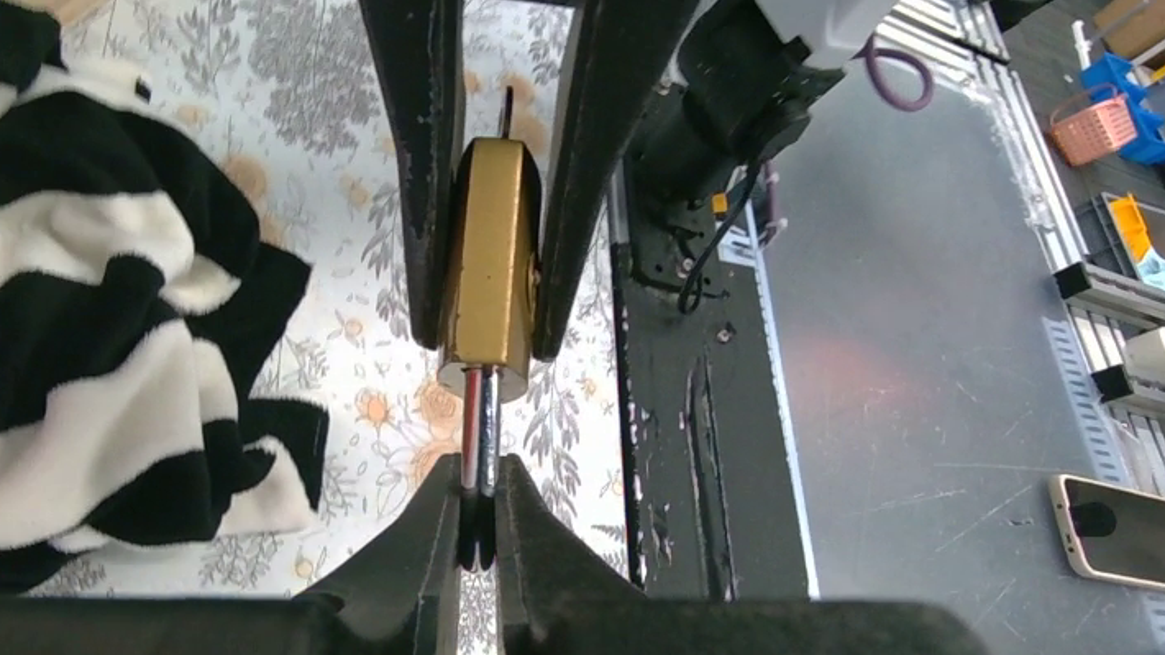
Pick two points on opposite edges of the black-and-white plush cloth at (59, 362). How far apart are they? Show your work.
Actual size ≈ 23.4 cm
Edge pixels: (59, 27), (59, 567)
Size in the image = 567 - 27 = 540 px
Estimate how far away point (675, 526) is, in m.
0.42
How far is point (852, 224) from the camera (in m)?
0.60
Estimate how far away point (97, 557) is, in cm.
30.4
